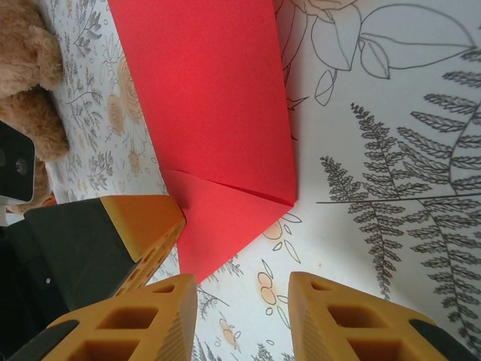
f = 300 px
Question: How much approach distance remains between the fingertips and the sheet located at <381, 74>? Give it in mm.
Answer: 11mm.

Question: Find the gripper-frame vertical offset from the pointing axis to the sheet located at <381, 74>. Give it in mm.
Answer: Up by 63mm.

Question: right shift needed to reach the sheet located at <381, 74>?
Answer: Yes.

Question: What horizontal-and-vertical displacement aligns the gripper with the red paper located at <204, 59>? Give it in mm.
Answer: Left by 15mm / up by 63mm.

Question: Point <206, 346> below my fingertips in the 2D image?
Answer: Yes.

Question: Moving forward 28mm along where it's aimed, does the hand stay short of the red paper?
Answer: Yes.

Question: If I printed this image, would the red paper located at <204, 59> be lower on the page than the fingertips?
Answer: No.

